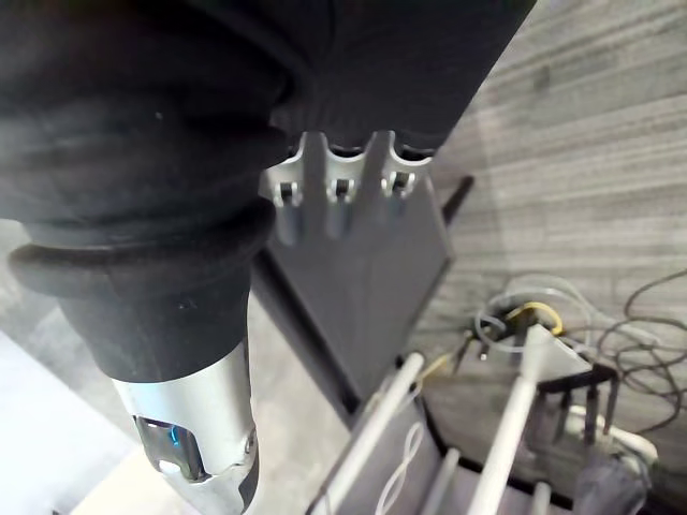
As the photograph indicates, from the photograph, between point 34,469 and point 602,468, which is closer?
point 34,469

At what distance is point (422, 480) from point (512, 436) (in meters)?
0.69

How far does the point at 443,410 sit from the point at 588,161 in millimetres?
1074

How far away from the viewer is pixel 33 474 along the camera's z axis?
52.9 cm

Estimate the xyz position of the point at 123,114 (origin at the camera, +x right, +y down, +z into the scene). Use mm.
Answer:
(-41, -30, 61)

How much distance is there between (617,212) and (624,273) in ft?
0.46

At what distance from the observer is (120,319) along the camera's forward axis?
0.311 ft

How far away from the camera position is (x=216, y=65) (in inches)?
2.51

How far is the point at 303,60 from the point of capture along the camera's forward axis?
0.248 feet

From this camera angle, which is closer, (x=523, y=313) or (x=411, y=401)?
(x=523, y=313)

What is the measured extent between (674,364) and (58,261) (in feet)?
3.44

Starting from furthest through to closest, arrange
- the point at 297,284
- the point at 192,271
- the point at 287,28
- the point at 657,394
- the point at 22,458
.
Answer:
the point at 657,394
the point at 22,458
the point at 297,284
the point at 192,271
the point at 287,28

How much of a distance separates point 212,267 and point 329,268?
0.24 m

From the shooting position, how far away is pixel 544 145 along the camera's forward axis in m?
0.57

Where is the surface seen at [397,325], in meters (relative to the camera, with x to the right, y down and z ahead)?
(0.083, 0.074, 0.428)

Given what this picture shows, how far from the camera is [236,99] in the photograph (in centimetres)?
6.8

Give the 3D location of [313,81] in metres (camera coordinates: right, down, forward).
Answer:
(-0.006, -0.050, 0.085)

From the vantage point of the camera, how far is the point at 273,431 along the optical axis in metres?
0.29

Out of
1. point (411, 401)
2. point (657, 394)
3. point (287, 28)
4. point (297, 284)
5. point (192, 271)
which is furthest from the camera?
point (411, 401)

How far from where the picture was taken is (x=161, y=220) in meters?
0.08

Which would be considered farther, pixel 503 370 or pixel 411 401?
pixel 411 401

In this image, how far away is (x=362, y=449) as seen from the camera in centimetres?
97.6

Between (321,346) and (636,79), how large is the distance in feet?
1.93
